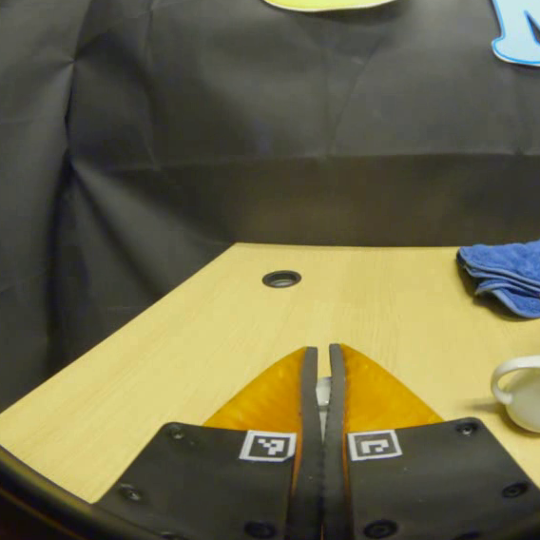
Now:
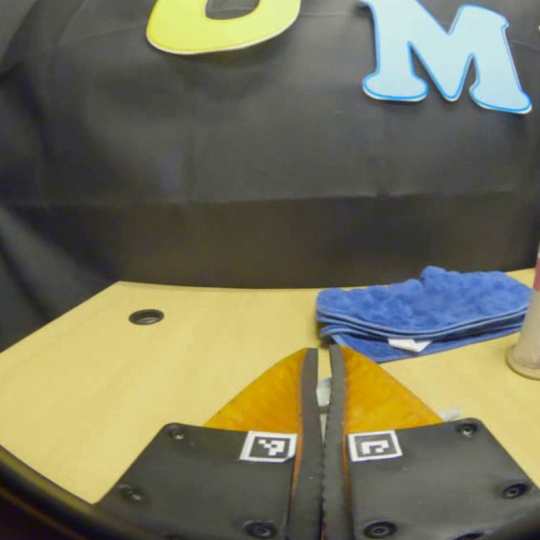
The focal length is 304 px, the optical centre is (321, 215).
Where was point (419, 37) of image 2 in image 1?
[532, 6]
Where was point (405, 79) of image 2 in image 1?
[529, 44]
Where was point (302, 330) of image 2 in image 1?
[454, 287]
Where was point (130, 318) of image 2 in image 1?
[264, 281]
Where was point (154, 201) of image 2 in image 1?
[288, 157]
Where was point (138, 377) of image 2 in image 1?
[293, 342]
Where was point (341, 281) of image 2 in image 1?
[478, 240]
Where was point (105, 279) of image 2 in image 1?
[223, 243]
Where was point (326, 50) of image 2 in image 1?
[447, 14]
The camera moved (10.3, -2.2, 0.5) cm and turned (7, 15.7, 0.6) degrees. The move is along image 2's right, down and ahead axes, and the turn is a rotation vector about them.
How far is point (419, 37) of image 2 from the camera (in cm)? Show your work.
Same point in image 1: (532, 6)
Lens distortion: too large to triangulate
Depth by eye ≈ 50.1 cm
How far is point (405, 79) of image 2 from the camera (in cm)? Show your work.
Same point in image 1: (529, 44)
Lens distortion: too large to triangulate
Depth by eye ≈ 51.1 cm
